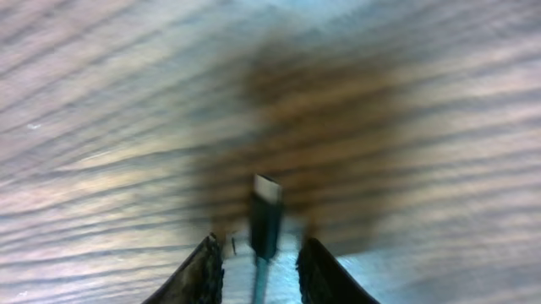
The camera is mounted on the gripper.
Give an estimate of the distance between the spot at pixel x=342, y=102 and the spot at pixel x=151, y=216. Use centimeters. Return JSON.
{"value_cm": 7.8}
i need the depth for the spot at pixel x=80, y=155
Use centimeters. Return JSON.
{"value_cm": 9.7}
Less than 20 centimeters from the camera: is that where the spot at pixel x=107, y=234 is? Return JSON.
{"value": true}
